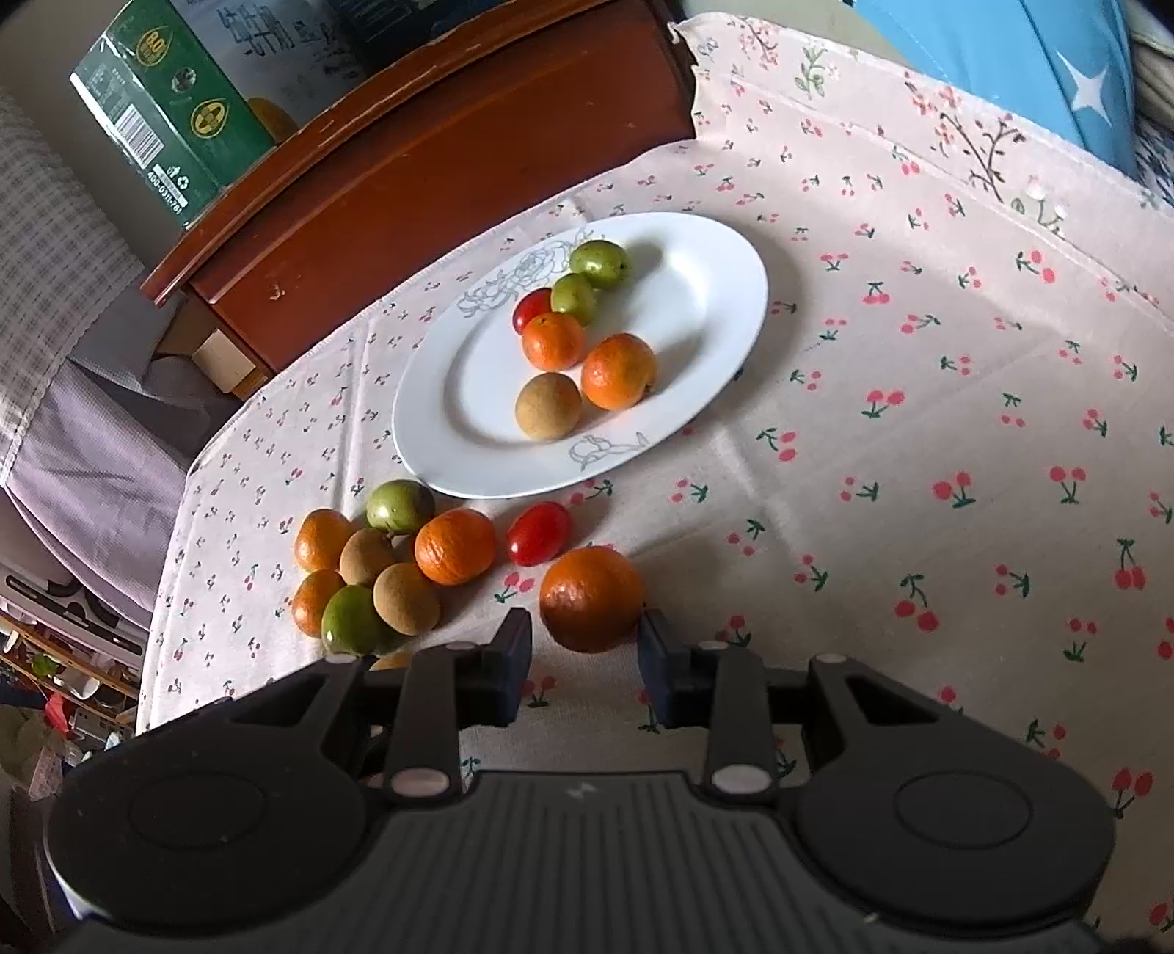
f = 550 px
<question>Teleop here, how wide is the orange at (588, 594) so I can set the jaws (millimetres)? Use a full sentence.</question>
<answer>The real width of the orange at (588, 594) is roughly 28 millimeters.</answer>
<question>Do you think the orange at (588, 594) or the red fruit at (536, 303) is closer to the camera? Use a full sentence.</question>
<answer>Of the orange at (588, 594) and the red fruit at (536, 303), the lower depth value goes to the orange.</answer>
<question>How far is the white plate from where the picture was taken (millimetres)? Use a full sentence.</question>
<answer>The distance between the camera and the white plate comes out to 249 millimeters.</answer>
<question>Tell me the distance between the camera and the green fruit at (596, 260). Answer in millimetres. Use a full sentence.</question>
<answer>The distance between the lens and the green fruit at (596, 260) is 268 millimeters.</answer>
